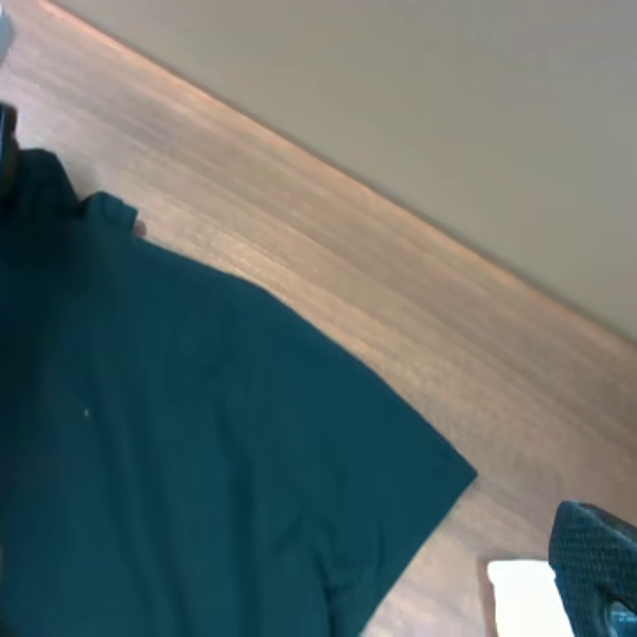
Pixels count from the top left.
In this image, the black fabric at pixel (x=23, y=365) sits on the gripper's left.
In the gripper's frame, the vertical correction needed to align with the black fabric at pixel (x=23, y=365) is 134mm down.
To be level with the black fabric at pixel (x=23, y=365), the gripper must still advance 291mm.
